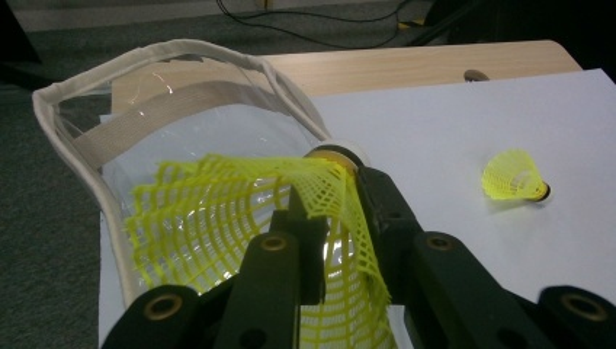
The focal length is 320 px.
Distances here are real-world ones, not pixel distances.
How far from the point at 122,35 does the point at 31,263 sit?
918 mm

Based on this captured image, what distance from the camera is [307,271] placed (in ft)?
0.266

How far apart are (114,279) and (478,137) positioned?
46.4cm

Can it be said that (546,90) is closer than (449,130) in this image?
No

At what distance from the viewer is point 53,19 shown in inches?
49.79

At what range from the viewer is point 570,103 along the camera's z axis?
1.656ft

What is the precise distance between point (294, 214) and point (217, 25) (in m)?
1.534

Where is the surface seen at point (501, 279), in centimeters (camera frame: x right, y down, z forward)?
(21.2, 11.5, 34.2)

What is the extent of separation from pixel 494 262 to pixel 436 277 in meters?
0.352

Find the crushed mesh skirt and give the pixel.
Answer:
(218, 211)

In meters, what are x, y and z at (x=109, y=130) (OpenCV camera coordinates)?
(-0.142, -0.032, 0.223)

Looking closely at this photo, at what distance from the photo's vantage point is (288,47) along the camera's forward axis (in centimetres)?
142.1

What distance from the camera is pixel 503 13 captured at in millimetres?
1327

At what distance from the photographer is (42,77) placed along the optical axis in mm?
1140

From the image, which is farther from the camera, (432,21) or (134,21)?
(432,21)

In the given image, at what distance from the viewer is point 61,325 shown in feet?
2.727

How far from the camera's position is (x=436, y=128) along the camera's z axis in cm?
43.0

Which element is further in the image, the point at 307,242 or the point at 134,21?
the point at 134,21
